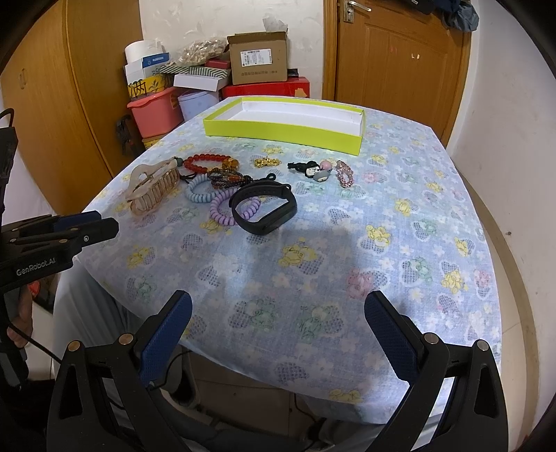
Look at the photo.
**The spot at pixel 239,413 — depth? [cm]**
44.2 cm.

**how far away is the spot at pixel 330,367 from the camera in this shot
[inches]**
4.8 in.

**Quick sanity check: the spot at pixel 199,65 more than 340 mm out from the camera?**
Yes.

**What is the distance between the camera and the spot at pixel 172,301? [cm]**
8.9 cm.

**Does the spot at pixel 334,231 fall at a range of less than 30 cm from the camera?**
Yes.

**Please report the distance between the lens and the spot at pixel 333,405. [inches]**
4.3 in.

